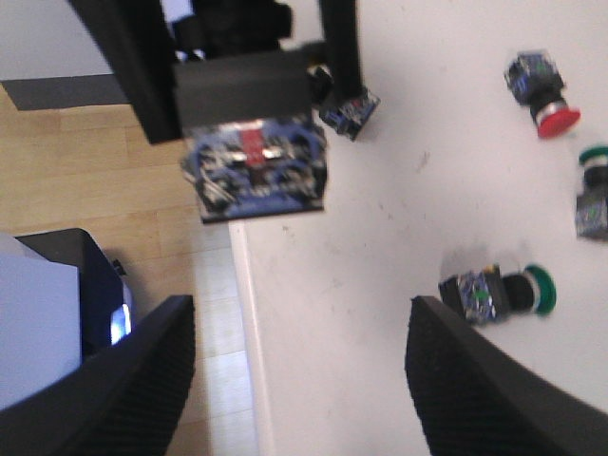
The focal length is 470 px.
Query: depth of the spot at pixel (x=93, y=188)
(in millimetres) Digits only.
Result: 1137
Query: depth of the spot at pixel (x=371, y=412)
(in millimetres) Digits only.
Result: 328
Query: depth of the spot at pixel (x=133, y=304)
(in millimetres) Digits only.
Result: 1051
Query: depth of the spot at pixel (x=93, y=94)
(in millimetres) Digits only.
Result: 1178
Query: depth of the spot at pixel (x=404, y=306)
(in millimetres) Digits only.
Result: 361
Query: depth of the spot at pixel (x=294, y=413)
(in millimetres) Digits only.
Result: 319
